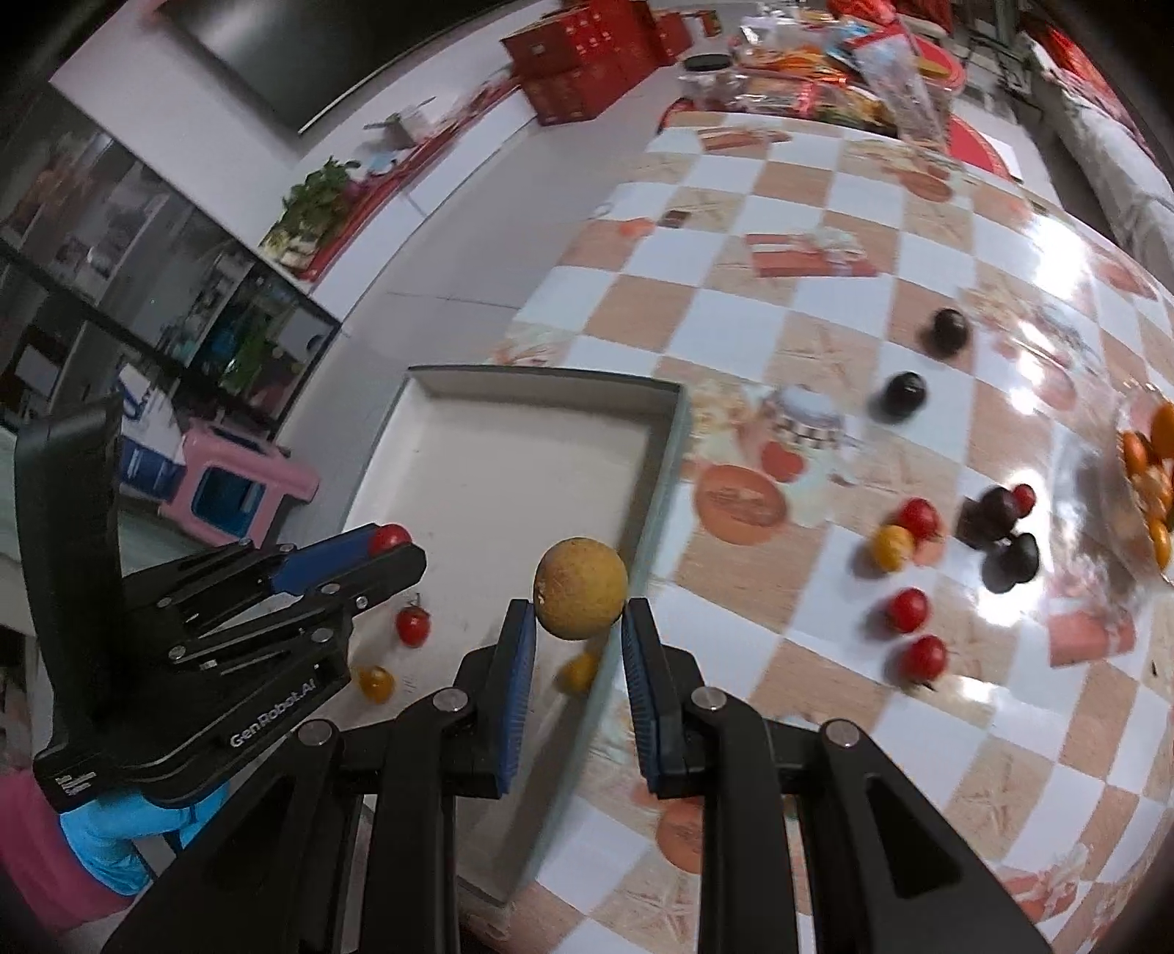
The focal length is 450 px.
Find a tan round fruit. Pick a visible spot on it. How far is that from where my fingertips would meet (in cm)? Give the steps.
Where the fingertips would meet: at (580, 627), depth ≈ 12.9 cm
Tan round fruit: at (581, 597), depth ≈ 10.8 cm
Forward = object depth - fingertip depth = 10.8 - 12.9 = -2.1 cm
Right of the fingertips ≈ 0.0 cm
Down from the fingertips ≈ -1.4 cm
Distance = √(forward² + right² + down²) = √((-2.1)² + 0.0² + (-1.4)²) = 2.5 cm
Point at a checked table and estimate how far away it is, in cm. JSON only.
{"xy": [842, 293], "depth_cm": 23.6}
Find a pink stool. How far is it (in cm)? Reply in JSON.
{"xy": [235, 483], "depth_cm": 114.8}
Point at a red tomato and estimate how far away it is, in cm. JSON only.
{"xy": [413, 626], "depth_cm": 24.6}
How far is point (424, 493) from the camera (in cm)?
30.3
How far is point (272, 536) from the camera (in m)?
1.24
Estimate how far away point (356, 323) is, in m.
1.48
